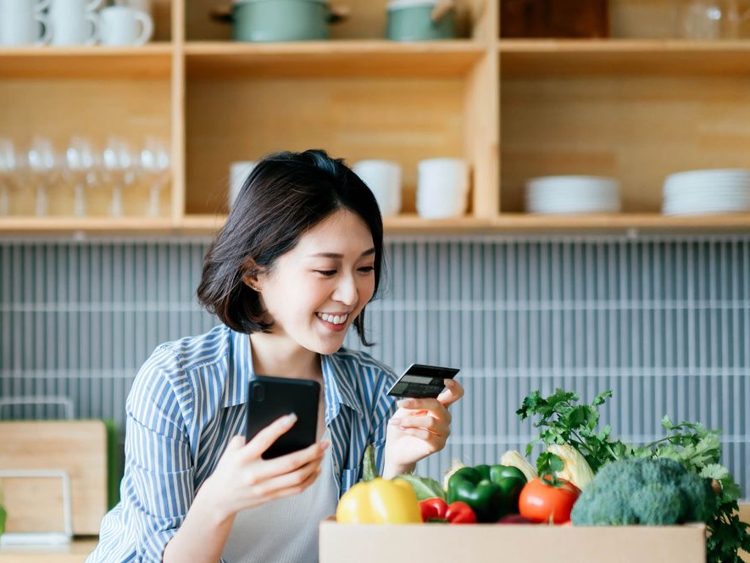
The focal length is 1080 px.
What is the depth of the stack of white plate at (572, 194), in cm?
264.1
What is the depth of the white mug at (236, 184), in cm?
263.1
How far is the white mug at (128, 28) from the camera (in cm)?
264.5
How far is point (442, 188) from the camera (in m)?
2.67
